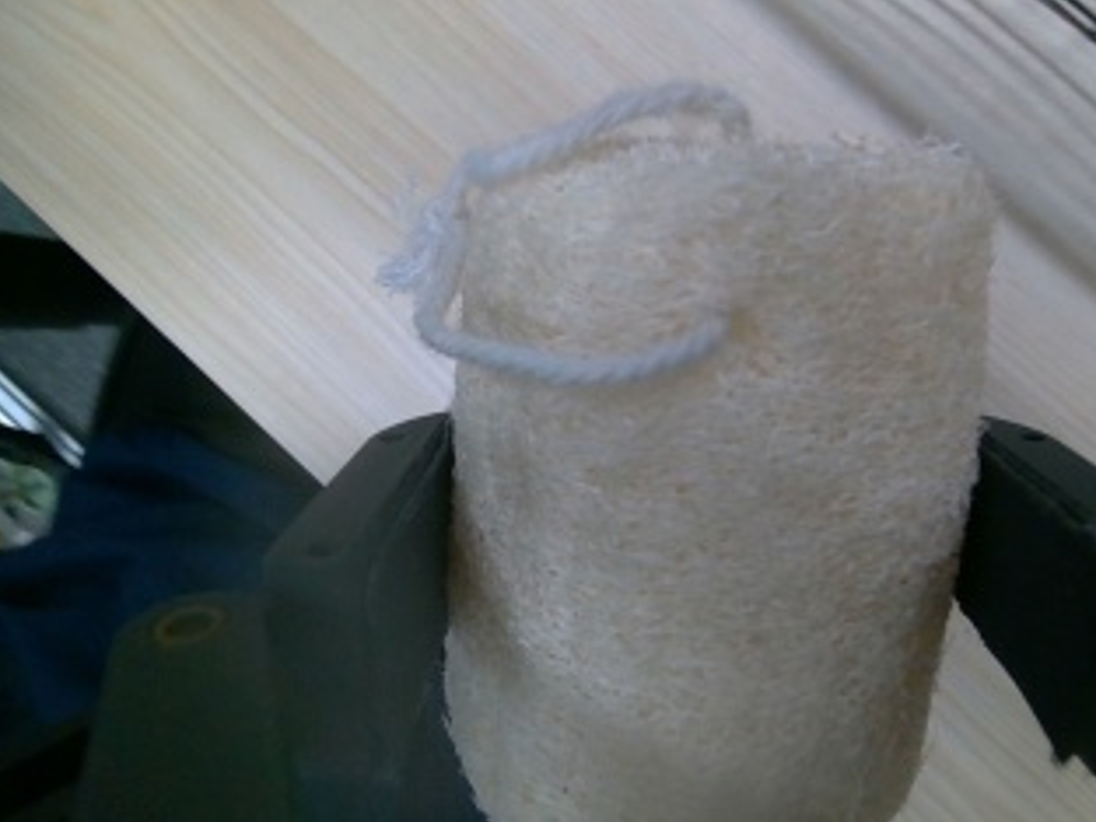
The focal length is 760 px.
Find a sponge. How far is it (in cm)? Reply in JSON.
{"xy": [716, 505], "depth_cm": 7.2}
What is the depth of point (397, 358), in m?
0.220
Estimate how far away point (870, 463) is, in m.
0.073
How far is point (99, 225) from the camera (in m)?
0.243
